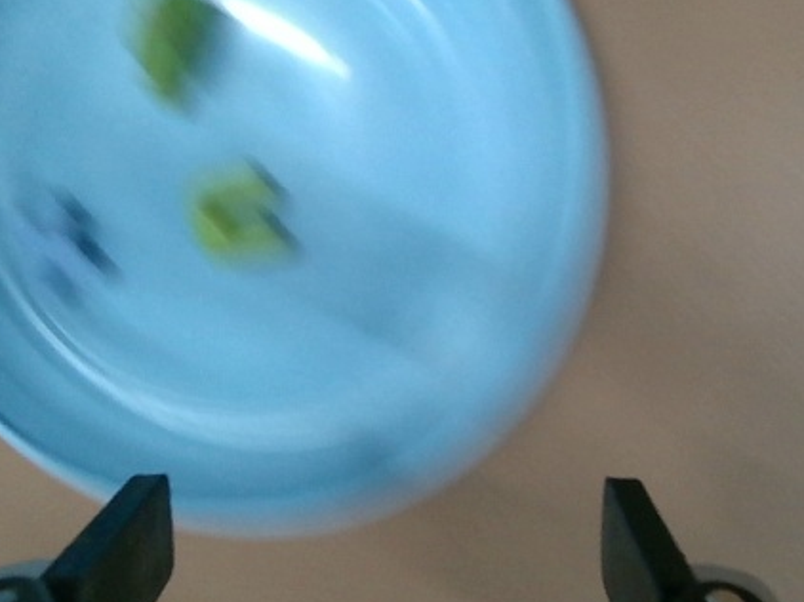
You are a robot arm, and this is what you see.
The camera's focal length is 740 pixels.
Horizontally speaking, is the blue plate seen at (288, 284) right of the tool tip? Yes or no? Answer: no
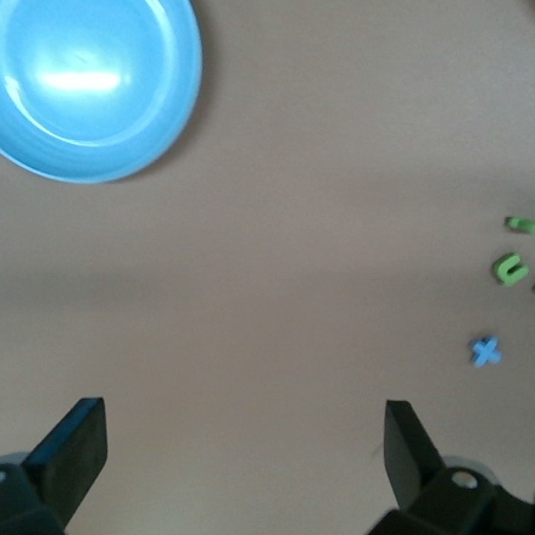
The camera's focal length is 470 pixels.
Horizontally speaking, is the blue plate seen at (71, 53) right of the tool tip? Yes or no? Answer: no
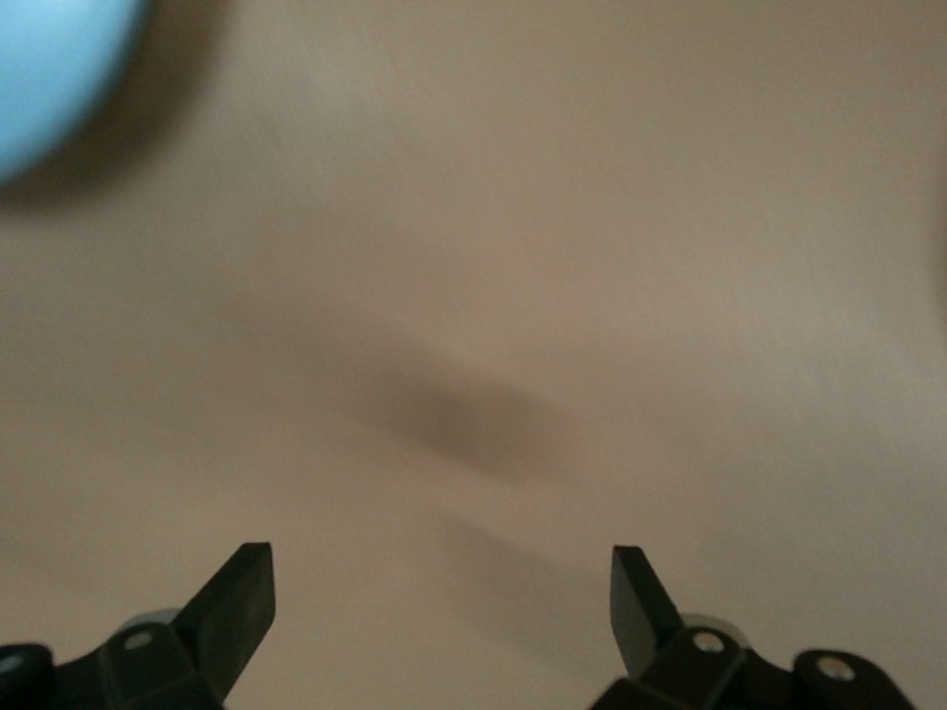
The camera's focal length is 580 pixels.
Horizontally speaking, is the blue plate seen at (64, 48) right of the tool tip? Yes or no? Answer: no
